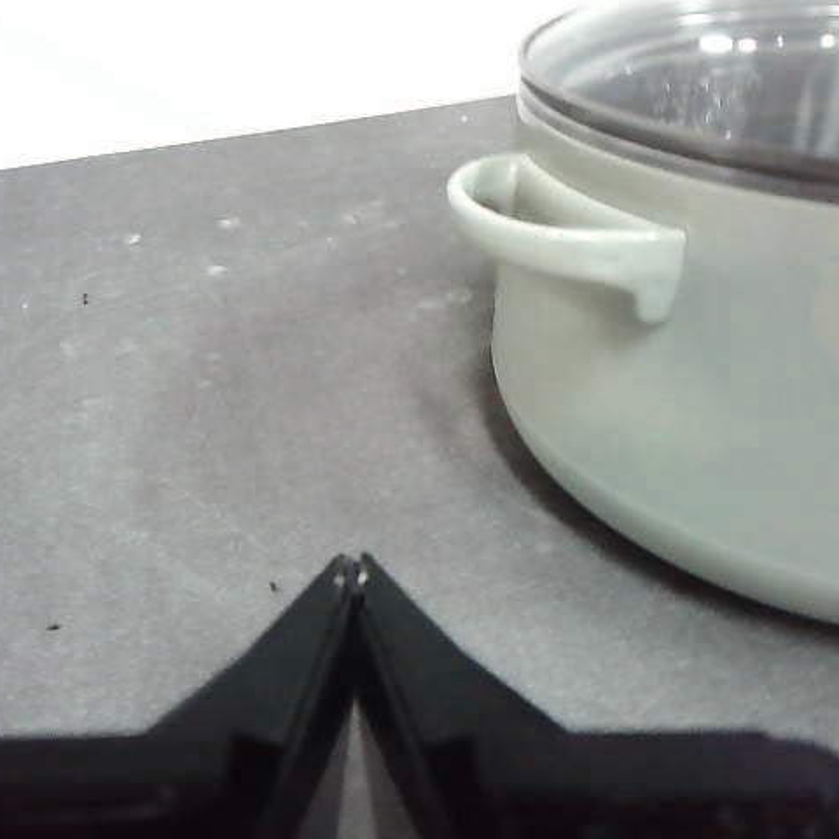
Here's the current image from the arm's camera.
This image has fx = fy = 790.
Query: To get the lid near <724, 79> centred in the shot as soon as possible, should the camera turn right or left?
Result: Right
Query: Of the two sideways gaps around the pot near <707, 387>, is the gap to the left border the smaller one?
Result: No
